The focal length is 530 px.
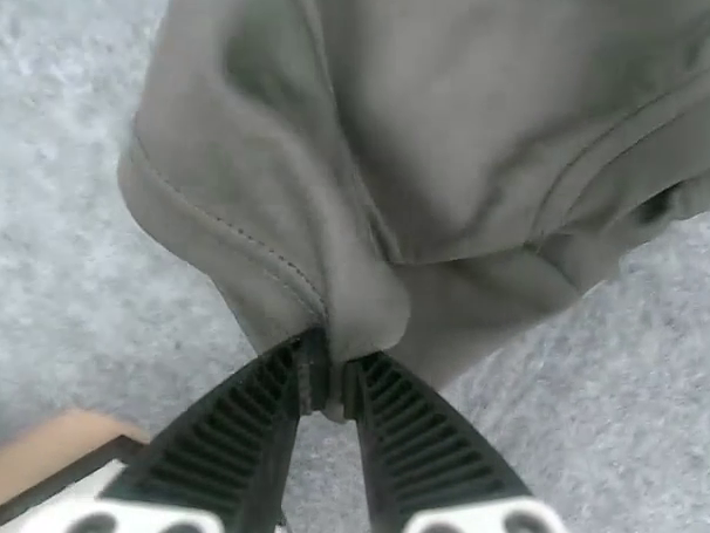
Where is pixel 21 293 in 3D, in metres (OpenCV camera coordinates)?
(-0.102, 0.008, 0.165)

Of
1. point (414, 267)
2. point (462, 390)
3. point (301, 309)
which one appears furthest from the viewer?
point (462, 390)

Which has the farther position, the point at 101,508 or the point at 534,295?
the point at 534,295

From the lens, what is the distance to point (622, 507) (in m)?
0.205

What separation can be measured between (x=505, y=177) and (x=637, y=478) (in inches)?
5.25

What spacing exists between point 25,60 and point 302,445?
146 mm

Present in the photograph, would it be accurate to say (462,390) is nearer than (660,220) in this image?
No

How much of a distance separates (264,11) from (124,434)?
140 millimetres

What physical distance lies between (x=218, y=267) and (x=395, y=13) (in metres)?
0.087

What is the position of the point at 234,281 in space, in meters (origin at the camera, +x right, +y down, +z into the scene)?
(-0.034, 0.004, 0.150)

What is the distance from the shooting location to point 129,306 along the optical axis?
0.556ft

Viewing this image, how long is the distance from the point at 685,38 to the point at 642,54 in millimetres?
14

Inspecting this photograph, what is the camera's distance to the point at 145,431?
17.8 cm

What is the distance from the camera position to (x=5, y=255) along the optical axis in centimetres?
16.2

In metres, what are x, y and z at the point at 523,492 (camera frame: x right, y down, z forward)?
(0.026, 0.035, 0.083)

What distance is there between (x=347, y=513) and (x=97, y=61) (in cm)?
16.8

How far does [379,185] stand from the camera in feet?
0.527

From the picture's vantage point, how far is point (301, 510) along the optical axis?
0.617ft

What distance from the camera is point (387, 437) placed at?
0.098m

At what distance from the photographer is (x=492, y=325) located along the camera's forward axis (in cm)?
16.5

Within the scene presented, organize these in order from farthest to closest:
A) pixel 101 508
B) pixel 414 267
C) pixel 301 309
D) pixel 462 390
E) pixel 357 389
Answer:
pixel 462 390, pixel 414 267, pixel 301 309, pixel 357 389, pixel 101 508

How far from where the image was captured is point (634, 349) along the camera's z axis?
191 millimetres

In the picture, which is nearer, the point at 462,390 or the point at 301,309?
the point at 301,309
